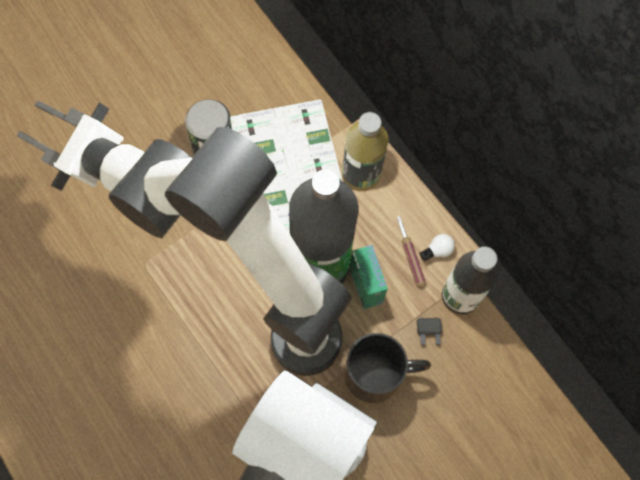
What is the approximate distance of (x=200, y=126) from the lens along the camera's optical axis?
3.918 ft

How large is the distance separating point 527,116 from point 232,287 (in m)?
0.677

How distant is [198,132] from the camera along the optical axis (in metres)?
1.191

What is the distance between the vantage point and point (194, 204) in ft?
2.585

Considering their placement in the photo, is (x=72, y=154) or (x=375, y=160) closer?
(x=72, y=154)

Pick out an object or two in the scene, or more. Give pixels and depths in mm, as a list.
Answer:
- bottle [470, 281]: 1108 mm
- mug [378, 367]: 1196 mm

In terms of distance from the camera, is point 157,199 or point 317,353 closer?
point 157,199

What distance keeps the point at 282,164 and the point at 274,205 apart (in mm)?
70

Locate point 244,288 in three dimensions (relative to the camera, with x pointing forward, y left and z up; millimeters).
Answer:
(1236, 112, -72)

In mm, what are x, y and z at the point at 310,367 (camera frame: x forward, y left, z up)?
(1162, 13, -178)

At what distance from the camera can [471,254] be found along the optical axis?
111.1 cm

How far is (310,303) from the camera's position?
3.248ft

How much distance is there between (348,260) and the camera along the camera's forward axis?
1156 millimetres

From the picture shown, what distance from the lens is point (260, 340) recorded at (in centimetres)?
121.0

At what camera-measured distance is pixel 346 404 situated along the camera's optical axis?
3.426 ft

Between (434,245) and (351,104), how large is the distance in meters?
1.017

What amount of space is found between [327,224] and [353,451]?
38.0 centimetres
